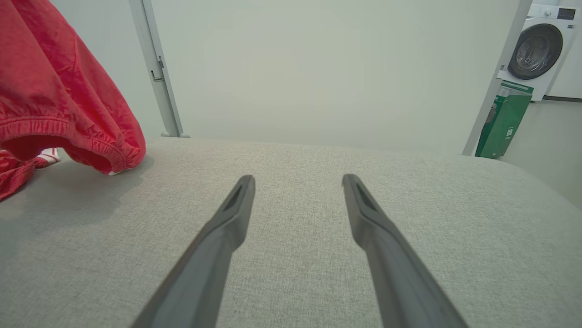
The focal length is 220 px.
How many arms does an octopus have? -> Eight arms
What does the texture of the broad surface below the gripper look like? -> Finely speckled, like woven fabric
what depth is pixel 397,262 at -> 0.06 metres.
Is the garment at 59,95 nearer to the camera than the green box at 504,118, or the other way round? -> The garment.
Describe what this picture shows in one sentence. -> Two grey gripper fingers point over a pale surface with red fabric at the left, and a washing machine and a green box are visible in the background at the right.
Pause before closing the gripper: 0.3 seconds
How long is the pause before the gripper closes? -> 0.3 seconds
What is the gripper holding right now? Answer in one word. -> Nothing
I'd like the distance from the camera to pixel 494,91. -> 0.56 metres.
